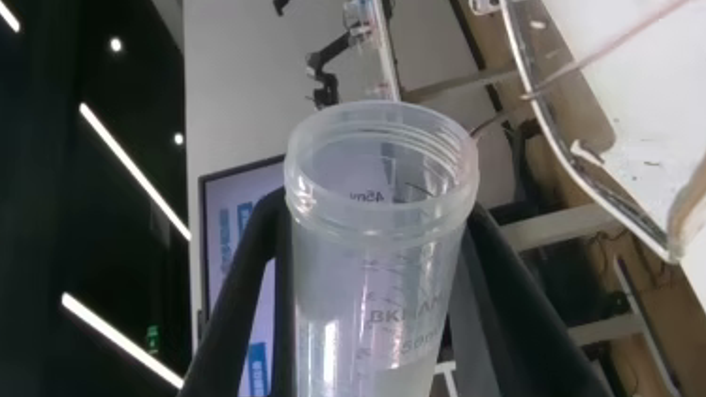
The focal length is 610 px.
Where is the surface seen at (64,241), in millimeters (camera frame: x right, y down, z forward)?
(-2447, 367, 5006)

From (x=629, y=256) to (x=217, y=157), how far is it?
262.0 centimetres

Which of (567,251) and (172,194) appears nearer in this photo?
(567,251)

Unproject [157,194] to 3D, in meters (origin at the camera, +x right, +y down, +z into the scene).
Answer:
(-2.049, -0.036, 6.263)

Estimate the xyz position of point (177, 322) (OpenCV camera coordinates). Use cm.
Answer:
(-179.6, 127.5, 607.8)

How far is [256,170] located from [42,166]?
8.192 feet

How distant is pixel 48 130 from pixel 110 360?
6.797 feet

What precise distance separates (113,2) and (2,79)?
6.176 feet

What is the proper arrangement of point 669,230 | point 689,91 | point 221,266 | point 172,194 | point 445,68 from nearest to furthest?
point 689,91
point 669,230
point 221,266
point 445,68
point 172,194

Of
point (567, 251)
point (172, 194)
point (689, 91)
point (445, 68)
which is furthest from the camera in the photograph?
point (172, 194)

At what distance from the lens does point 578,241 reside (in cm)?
300.4

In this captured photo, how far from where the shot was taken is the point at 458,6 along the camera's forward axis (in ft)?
15.051

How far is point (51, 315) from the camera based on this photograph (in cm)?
467.6

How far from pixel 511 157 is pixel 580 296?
1.207m

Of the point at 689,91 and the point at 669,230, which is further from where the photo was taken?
the point at 669,230

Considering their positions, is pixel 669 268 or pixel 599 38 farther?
pixel 669 268

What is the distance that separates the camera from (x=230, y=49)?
4.589m

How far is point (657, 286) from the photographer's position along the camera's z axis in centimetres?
220.5

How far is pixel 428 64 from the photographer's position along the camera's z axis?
4386 mm

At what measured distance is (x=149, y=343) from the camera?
5646 mm

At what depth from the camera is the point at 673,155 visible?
0.295m

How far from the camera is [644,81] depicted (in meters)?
0.309

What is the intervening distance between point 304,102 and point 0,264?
2580 millimetres
